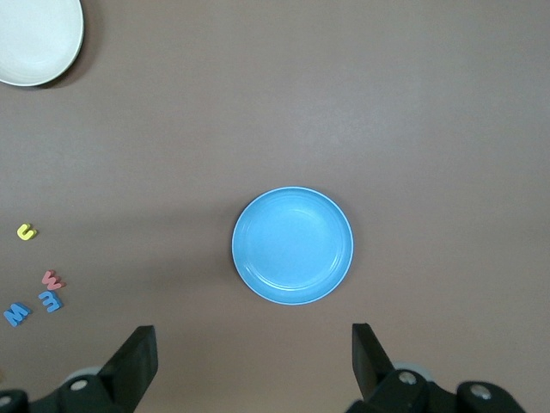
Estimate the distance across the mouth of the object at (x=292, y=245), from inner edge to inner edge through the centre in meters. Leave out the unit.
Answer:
0.185
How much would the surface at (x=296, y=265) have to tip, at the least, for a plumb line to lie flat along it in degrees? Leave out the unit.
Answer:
88
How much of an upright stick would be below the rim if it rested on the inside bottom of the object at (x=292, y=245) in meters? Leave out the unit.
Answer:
0.016
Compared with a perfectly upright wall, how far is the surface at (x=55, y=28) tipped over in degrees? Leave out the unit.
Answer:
87
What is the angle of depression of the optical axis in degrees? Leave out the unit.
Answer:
82
